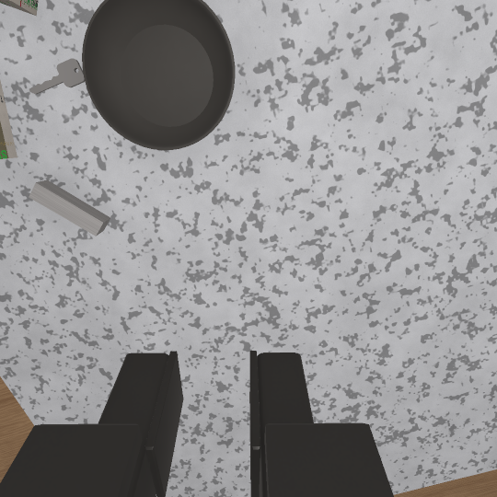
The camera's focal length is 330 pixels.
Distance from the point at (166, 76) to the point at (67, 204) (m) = 0.156
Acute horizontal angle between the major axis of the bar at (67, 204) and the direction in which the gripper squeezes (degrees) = 34
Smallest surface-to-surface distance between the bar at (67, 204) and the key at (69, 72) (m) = 0.080
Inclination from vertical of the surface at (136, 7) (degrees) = 37
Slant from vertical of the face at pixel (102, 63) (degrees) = 38
